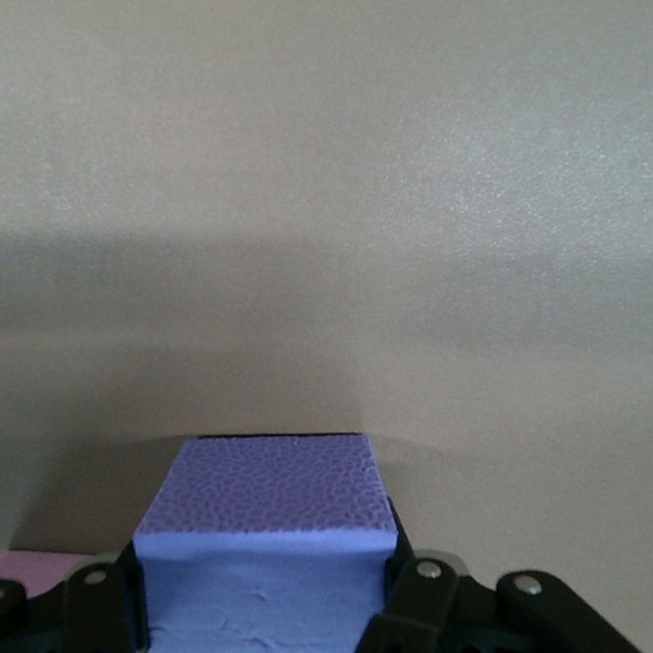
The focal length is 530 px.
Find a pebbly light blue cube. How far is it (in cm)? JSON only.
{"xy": [265, 538], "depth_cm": 11.6}
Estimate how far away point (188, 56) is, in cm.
15.8
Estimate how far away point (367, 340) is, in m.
0.172
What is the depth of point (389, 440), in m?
0.177
